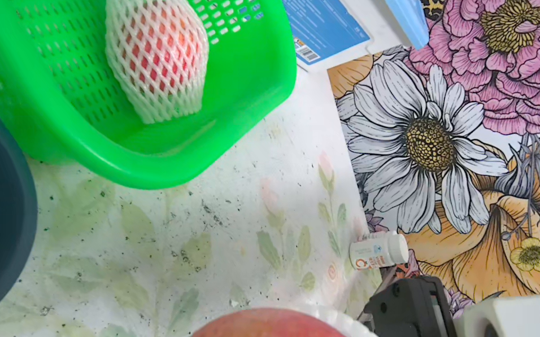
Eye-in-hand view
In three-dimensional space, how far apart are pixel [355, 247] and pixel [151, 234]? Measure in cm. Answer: 38.7 cm
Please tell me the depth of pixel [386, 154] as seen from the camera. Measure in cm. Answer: 75.8 cm
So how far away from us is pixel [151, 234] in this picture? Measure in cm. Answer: 29.1 cm
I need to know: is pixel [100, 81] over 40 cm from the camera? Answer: No
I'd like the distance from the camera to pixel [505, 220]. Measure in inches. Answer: 26.2 in
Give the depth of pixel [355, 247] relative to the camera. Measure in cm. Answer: 59.6 cm
